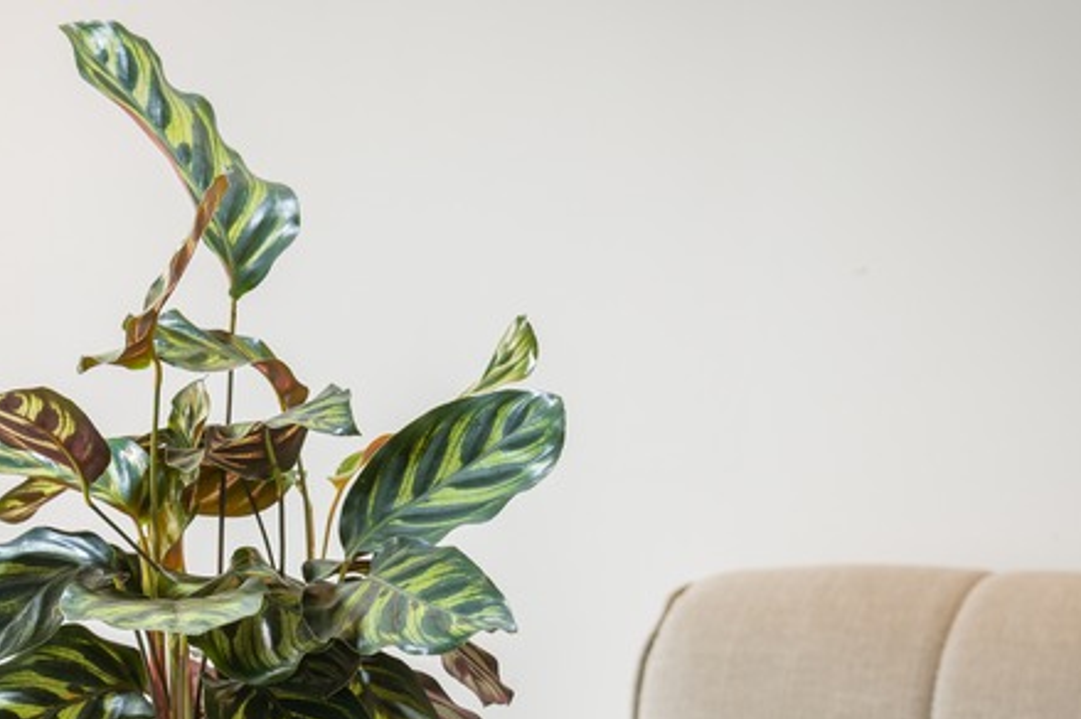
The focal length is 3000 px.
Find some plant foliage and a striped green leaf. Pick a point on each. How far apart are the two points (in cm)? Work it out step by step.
Plant foliage: pixel (185, 466), depth ≈ 146.2 cm
Striped green leaf: pixel (190, 151), depth ≈ 150.9 cm
Difference in the image plane ≈ 16.0 cm
Depth difference = 150.9 - 146.2 = 4.7 cm
Distance = √(difference in the image plane² + depth difference²) = √(16.0² + 4.7²) = 16.7 cm
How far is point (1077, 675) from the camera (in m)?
1.787
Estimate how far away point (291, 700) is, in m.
1.460
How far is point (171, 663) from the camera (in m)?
1.495
